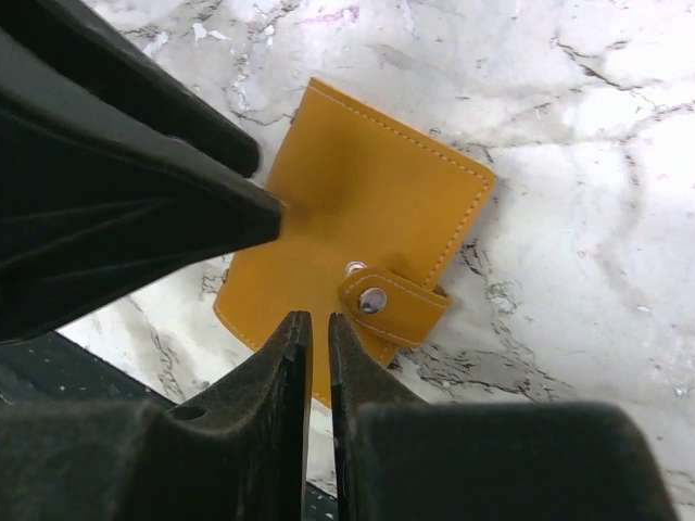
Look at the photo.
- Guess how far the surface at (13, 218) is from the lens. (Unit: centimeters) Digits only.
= 9.8
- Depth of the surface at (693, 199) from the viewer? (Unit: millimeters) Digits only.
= 141
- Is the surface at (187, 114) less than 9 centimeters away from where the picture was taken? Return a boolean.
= False
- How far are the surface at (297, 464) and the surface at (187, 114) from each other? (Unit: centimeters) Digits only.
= 9.8
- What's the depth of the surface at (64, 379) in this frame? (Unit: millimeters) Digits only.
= 271
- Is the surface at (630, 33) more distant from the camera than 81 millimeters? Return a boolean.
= True
